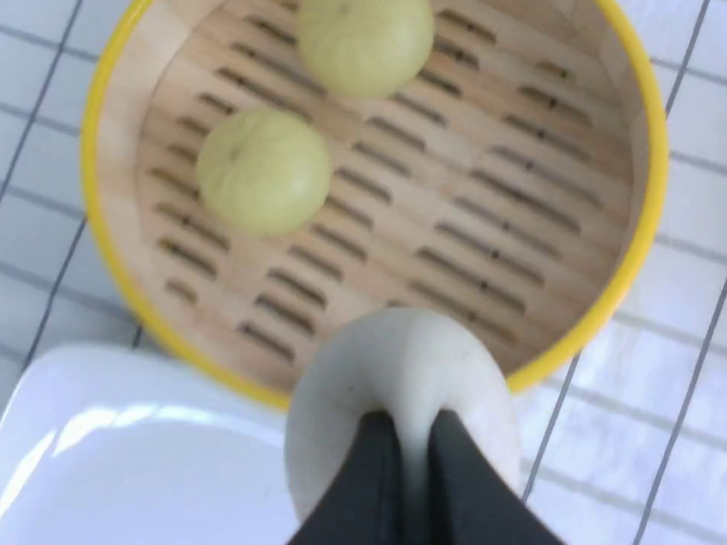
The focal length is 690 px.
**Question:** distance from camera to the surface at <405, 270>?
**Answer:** Seen from the camera, the surface at <405, 270> lies at a depth of 27.6 cm.

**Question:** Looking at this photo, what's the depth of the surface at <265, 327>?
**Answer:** The depth of the surface at <265, 327> is 28.1 cm.

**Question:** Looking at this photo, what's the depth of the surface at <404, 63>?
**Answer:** The camera is separated from the surface at <404, 63> by 29.1 cm.

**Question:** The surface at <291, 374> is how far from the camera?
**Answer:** Relative to the camera, the surface at <291, 374> sits at a depth of 27.2 cm.

